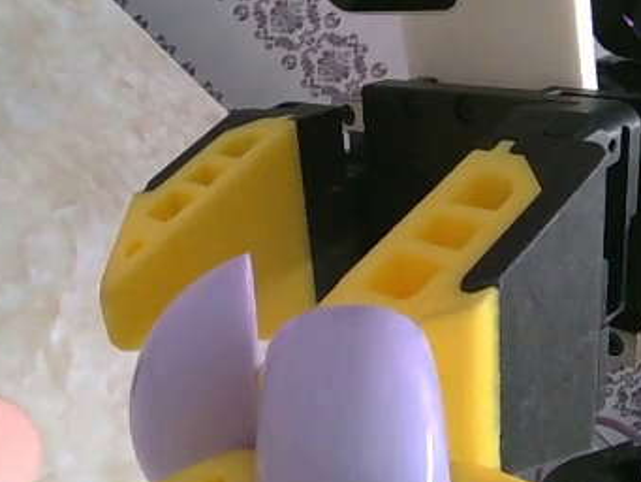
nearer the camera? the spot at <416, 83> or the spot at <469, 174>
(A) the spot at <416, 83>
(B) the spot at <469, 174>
(B)
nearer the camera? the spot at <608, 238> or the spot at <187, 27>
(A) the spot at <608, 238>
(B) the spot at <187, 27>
(A)
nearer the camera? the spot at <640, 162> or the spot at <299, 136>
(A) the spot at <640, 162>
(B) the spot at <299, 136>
(A)
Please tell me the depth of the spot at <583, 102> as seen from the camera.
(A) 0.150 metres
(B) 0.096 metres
(A)
